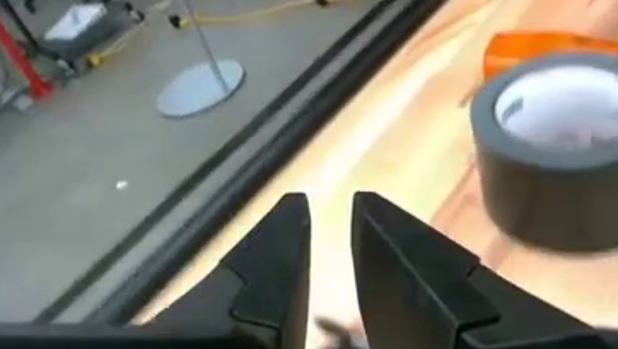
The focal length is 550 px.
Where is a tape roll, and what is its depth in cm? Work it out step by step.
Position in the image: (574, 113)
Edge pixels: (573, 55), (573, 250)
Apparent size = 250 − 55 = 195 px
Real size ≈ 12.2 cm
Depth = focal length × real size ÷ apparent size = 550 × 12.2 ÷ 195 = 34.4 cm
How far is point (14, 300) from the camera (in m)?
1.69
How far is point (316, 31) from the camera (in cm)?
247.4
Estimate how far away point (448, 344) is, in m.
0.06
